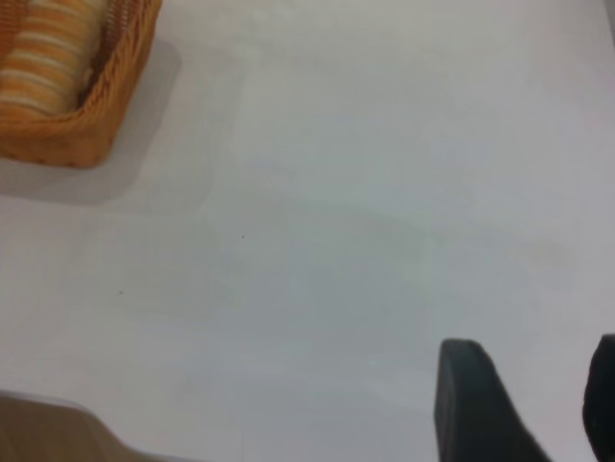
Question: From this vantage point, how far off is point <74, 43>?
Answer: The camera is 49.5 centimetres from point <74, 43>.

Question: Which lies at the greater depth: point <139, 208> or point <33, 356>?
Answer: Looks like point <139, 208>.

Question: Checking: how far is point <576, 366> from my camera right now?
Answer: It's 45.5 centimetres away.

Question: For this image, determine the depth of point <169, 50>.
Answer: The depth is 58.5 centimetres.

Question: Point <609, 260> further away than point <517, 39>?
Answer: no

